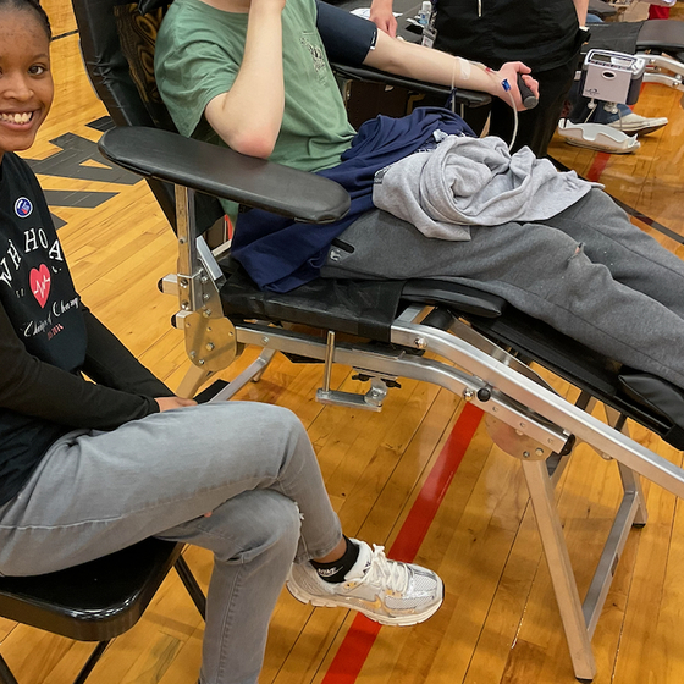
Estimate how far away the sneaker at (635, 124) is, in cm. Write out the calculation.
Opposite edges: (609, 125), (667, 120)
Actual span across the line of sight ≈ 26.3 cm
Apparent span = √((667 − 609)² + (125 − 120)²) = 58 px
Focal length ≈ 1050 px
Distance from the camera = focal length × actual span ÷ apparent span = 1050 × 26.3 ÷ 58 = 476.1 cm
